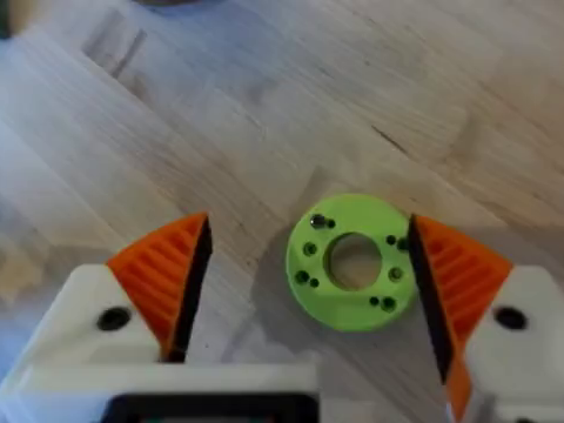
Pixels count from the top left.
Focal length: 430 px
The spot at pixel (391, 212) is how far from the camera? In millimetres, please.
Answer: 272 millimetres
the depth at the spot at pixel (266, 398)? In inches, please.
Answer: 4.3 inches
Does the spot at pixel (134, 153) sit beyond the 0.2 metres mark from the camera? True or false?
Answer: true
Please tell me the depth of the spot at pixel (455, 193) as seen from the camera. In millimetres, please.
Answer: 281 millimetres
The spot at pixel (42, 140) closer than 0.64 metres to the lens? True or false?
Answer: true
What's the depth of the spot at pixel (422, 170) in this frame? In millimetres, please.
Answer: 287 millimetres
